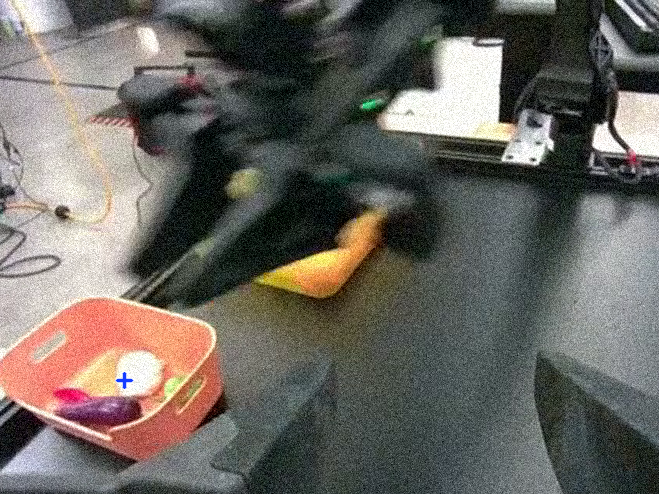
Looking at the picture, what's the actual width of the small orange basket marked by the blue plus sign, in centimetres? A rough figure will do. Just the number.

11

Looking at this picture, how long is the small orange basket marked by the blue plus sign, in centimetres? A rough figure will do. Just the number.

16

